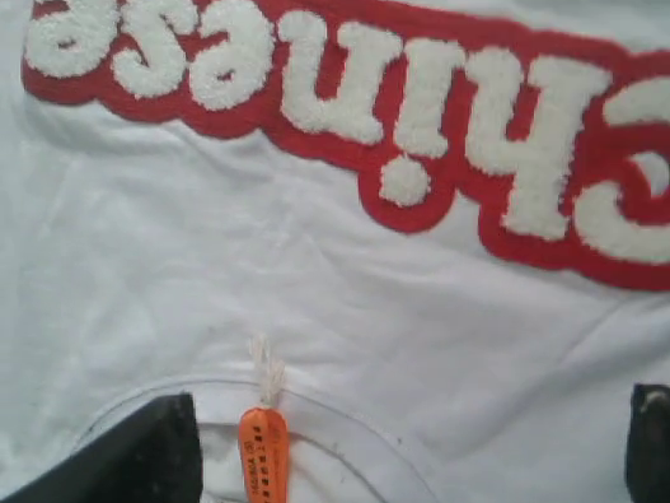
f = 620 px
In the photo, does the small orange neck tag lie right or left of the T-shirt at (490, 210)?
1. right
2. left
2.

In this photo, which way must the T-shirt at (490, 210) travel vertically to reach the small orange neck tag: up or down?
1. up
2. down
2.

